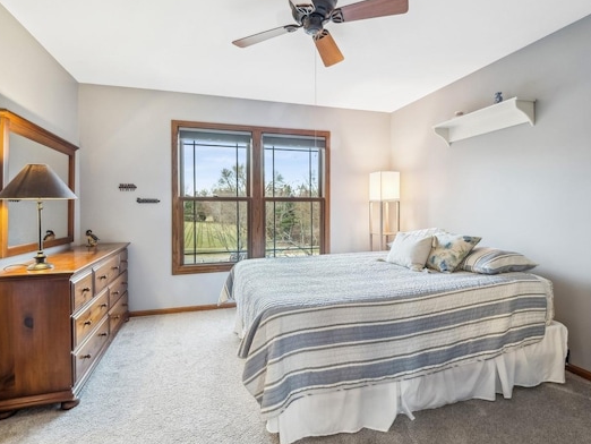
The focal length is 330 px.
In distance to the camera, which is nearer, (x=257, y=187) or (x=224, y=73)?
(x=224, y=73)

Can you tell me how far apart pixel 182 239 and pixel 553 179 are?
12.3ft

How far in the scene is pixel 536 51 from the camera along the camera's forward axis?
271 cm

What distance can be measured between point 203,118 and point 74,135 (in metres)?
1.36

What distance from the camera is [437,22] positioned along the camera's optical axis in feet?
8.00

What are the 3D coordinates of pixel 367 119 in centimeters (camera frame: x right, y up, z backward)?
(102, 146, -469)

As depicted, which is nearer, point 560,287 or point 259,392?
point 259,392

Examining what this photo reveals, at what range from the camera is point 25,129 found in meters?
2.54

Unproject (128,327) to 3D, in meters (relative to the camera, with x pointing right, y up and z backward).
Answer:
(-1.75, -1.10, -3.51)

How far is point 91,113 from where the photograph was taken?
3.69 meters

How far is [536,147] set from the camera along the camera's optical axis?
2.75 metres

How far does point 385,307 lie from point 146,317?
300 centimetres

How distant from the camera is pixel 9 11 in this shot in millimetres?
2340

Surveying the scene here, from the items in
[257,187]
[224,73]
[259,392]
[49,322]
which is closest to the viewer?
[259,392]

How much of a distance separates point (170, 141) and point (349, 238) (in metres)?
2.63

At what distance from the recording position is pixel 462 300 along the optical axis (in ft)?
6.82

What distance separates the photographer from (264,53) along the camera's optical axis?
2.93 metres

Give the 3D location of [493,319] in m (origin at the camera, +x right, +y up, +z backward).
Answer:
(1.29, -0.64, -2.15)

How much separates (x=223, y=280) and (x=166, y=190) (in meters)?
1.27

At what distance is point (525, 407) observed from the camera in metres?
2.06

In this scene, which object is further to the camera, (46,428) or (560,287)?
(560,287)

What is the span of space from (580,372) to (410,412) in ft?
5.12

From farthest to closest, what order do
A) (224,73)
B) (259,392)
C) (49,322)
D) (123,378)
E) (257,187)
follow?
(257,187) → (224,73) → (123,378) → (49,322) → (259,392)
